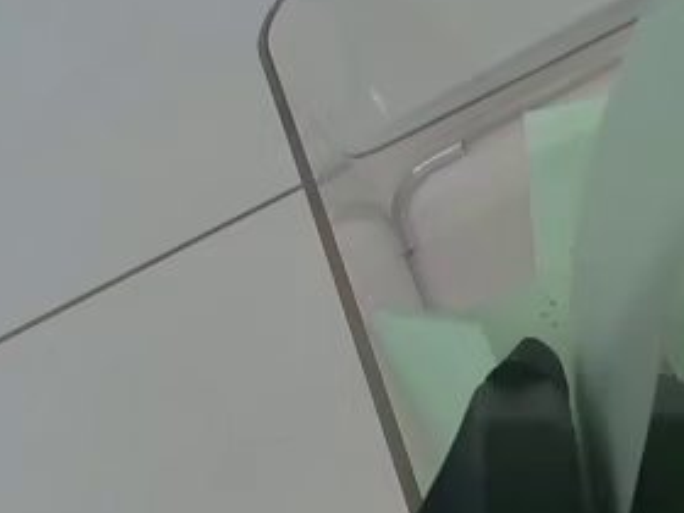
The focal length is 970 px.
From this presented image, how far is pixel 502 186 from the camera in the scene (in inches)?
8.43

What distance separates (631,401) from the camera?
0.072 meters

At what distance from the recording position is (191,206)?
244mm

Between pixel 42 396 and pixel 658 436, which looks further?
pixel 42 396

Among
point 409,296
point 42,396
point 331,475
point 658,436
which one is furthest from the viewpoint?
point 42,396

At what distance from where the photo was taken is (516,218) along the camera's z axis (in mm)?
207

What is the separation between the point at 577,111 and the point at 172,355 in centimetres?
10.4

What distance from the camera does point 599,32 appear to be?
22.2cm

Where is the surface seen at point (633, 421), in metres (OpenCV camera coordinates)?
(0.022, 0.013, 0.070)

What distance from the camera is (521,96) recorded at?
0.740ft

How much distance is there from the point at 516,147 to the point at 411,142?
26mm

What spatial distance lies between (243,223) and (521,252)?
0.228 feet

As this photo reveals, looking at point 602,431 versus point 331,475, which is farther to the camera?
point 331,475

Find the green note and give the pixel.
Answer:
[675, 174]

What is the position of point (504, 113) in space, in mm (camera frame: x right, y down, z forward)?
(38, -34, 225)

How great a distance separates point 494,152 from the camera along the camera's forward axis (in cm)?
22.1

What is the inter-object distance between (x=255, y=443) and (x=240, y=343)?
0.083ft

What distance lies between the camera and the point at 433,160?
0.227 metres
